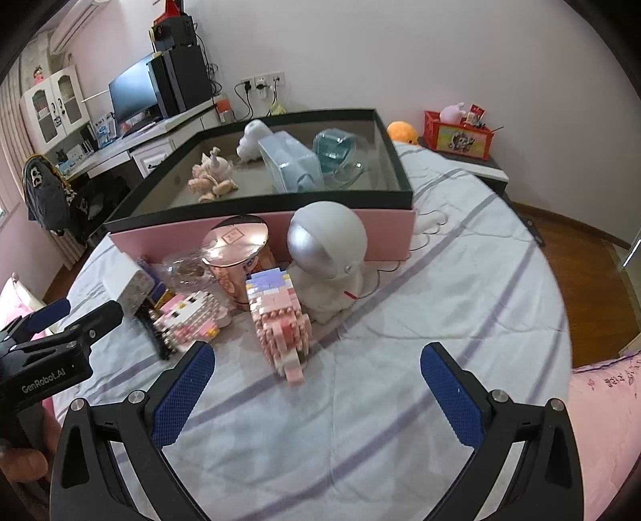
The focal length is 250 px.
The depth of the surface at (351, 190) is 5.6 inches.
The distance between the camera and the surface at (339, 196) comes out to 5.7 inches.
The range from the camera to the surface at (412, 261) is 6.8 inches.
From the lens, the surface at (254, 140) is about 10.9 inches away.
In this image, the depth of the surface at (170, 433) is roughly 2.4 inches.
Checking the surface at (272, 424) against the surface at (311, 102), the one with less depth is the surface at (272, 424).
